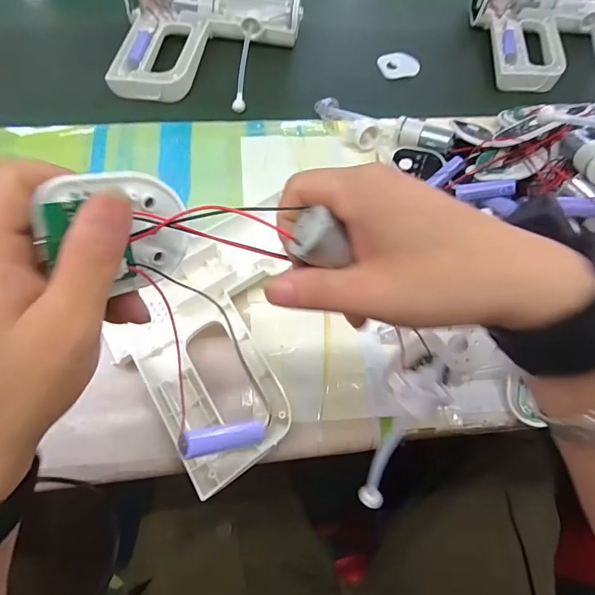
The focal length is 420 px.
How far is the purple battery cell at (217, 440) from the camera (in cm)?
22.7
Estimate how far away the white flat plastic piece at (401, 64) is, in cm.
55.0
